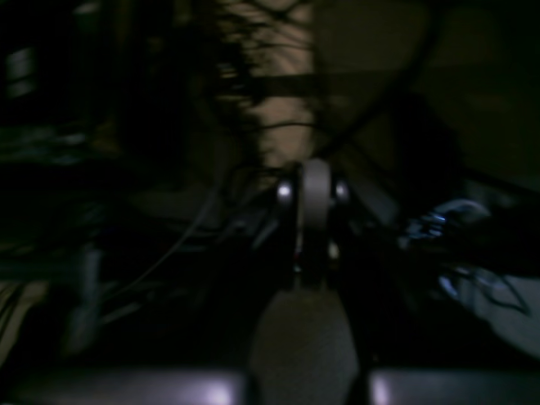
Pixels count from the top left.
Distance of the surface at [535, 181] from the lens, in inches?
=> Somewhere near 24.0 in.
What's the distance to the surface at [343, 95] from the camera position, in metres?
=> About 0.780 m.
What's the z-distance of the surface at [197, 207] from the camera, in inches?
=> 32.4 in from the camera.
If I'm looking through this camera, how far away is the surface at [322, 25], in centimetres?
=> Looks like 82.2 cm.
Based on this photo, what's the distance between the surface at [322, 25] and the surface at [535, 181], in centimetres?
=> 65.9 cm
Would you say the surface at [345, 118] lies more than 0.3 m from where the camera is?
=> Yes.
